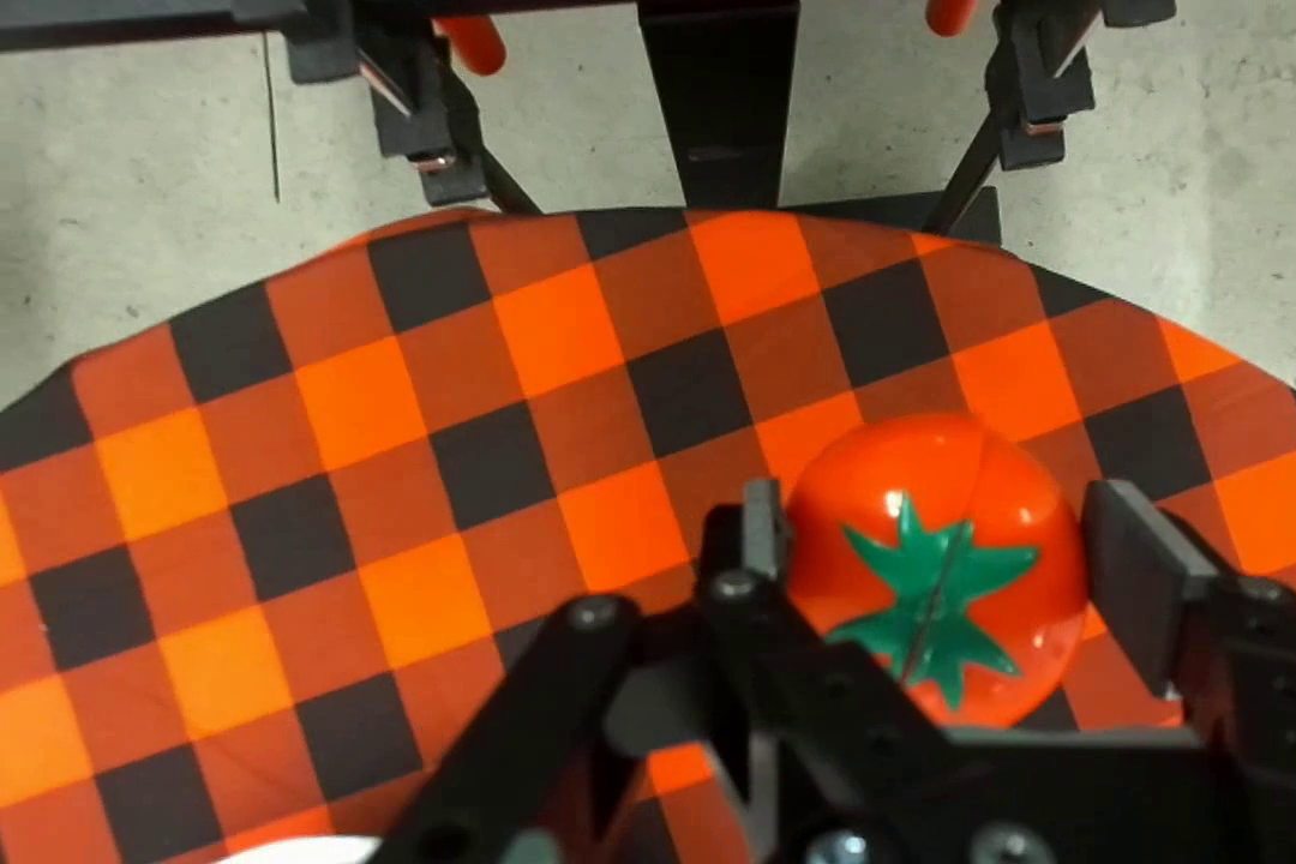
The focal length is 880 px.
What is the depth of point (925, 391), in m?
0.356
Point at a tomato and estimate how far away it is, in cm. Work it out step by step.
Position in the image: (936, 559)
Edges: (813, 459), (1071, 656)
Span in pixels = sqrt((1071 - 813)^2 + (656 - 459)^2) = 325 px
True span: about 5.8 cm
Distance from the camera = focal length * true span / span in pixels = 880 * 5.8 / 325 = 15.7 cm
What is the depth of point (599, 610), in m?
0.115
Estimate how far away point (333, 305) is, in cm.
35.0
